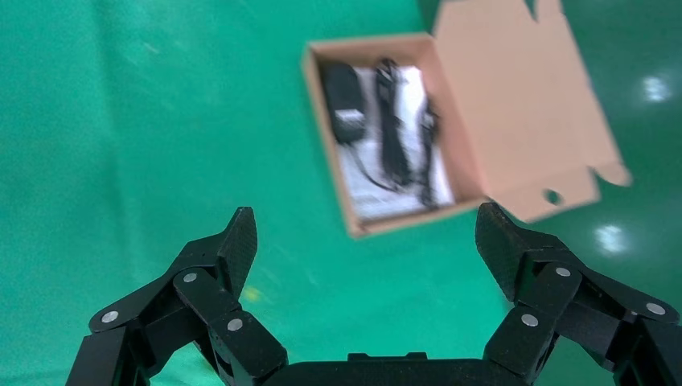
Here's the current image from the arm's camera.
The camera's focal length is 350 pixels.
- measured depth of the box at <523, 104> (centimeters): 48.1
